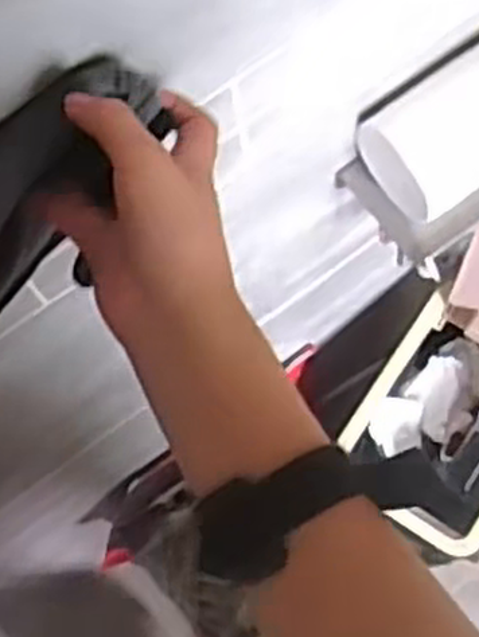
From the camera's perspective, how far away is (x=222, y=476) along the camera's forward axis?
36.9cm

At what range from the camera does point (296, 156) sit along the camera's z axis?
66.4 centimetres

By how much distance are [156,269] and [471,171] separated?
36.5 cm

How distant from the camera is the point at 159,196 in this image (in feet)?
1.276

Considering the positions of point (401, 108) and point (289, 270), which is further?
point (289, 270)

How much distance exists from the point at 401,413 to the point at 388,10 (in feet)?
2.046

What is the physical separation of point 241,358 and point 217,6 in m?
0.183

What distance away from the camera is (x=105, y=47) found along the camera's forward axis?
0.439 m

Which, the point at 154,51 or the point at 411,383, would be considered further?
the point at 411,383

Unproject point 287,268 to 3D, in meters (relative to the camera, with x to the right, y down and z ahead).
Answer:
(0.039, -0.041, 0.815)

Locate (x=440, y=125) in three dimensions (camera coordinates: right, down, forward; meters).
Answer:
(0.137, -0.132, 0.673)

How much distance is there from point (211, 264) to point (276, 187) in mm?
298

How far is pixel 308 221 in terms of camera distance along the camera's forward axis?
76.9cm

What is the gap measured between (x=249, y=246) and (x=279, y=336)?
303mm

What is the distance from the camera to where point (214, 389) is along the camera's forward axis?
37.2cm

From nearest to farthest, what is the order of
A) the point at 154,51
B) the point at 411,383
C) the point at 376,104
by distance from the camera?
1. the point at 154,51
2. the point at 376,104
3. the point at 411,383

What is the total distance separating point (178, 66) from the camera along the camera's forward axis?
484 millimetres

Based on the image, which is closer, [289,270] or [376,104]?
[376,104]

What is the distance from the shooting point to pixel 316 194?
2.432 feet

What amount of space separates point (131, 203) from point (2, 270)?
0.105 metres

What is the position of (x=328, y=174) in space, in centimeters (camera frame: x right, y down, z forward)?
(6.6, -10.6, 72.9)

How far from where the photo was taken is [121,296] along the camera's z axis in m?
0.390

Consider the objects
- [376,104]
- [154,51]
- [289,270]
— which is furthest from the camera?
[289,270]
